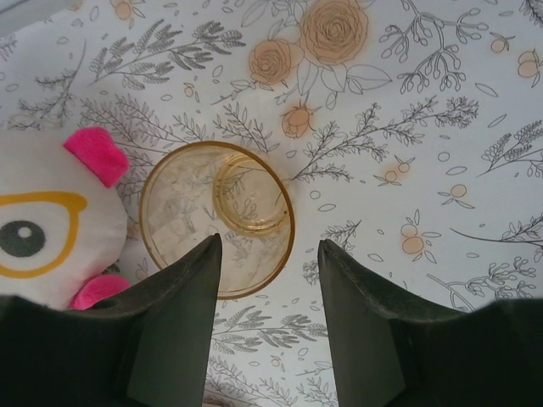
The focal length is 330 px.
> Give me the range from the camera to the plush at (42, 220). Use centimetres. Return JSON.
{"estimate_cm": 18.0}
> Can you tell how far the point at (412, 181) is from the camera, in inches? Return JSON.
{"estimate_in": 8.0}
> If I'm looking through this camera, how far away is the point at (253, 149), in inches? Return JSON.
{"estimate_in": 8.6}
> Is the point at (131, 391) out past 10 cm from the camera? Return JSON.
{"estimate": false}
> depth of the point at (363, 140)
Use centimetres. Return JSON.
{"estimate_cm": 20.3}
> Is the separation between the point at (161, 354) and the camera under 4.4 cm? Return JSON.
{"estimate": false}
